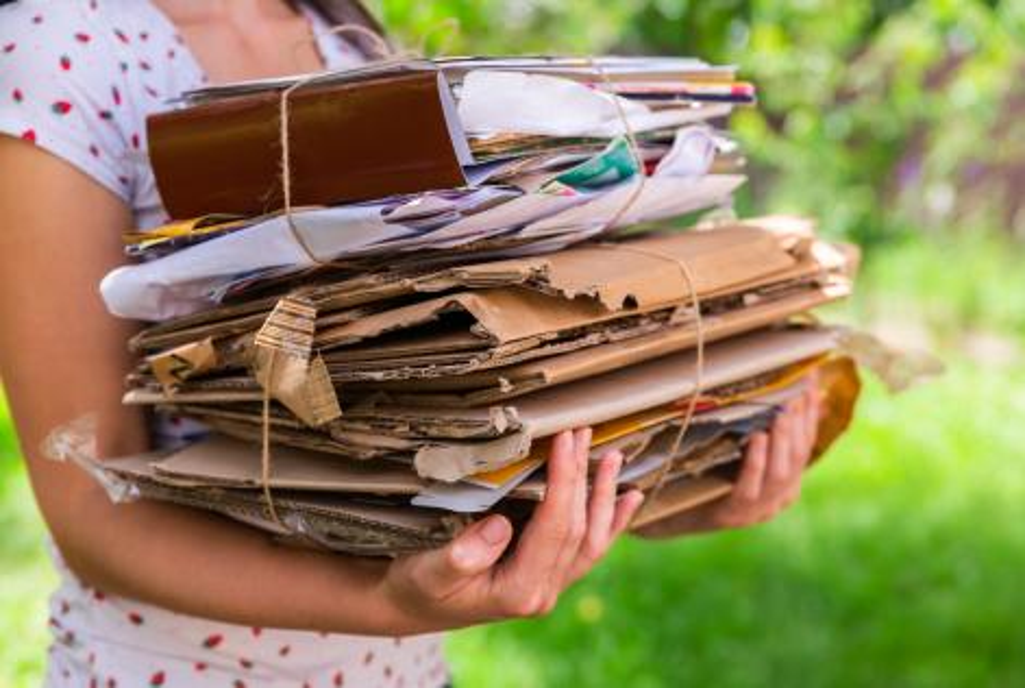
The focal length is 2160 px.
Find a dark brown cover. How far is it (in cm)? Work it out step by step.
Pixel: (320, 146)
Opposite edges: (153, 164), (449, 129)
Size in pixels = √((449 - 153)² + (164 - 129)²) = 298 px
True size ≈ 17.5 cm
Distance from the camera = focal length · true size / size in pixels = 2160 · 17.5 / 298 = 126.8 cm
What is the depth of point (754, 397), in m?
1.522
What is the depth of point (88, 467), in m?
1.354
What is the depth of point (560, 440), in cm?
128.2
